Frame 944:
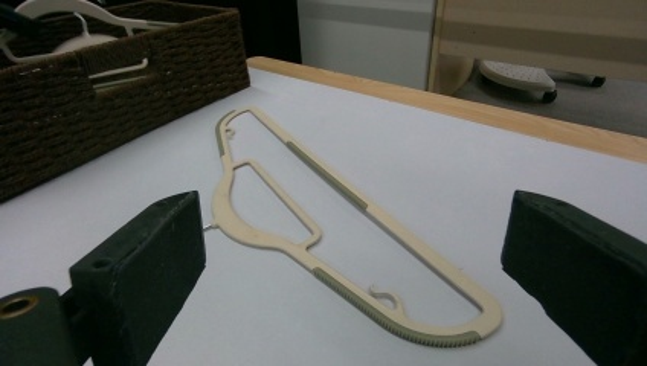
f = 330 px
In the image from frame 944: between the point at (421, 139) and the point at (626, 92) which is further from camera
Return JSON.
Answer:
{"result": "point at (626, 92)"}
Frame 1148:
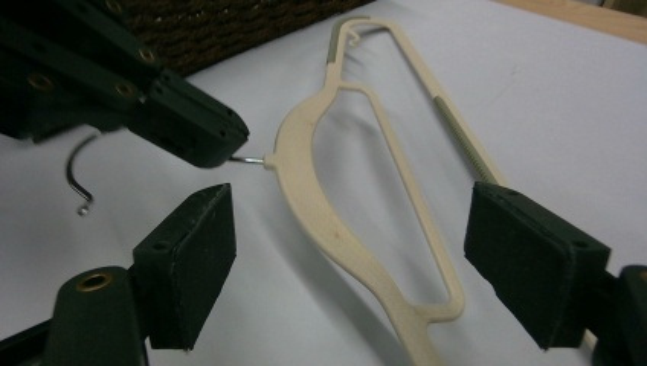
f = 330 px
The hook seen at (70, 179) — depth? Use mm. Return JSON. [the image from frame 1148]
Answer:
{"result_mm": 230}
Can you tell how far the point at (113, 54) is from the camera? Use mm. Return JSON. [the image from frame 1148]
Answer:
{"result_mm": 120}
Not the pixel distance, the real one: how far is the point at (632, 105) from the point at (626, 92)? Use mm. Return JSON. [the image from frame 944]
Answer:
{"result_mm": 153}
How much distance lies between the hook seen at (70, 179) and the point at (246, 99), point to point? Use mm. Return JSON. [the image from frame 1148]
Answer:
{"result_mm": 138}
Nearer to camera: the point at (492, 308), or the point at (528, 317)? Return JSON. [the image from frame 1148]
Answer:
{"result": "point at (528, 317)"}
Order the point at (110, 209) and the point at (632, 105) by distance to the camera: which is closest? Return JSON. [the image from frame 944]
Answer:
{"result": "point at (110, 209)"}
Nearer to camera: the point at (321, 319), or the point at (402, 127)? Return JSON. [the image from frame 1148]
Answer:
{"result": "point at (321, 319)"}
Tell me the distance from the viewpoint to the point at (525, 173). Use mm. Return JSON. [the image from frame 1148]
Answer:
{"result_mm": 192}
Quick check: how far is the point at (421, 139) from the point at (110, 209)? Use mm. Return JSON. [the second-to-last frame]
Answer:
{"result_mm": 347}
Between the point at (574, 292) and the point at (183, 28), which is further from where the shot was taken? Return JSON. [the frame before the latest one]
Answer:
{"result": "point at (183, 28)"}
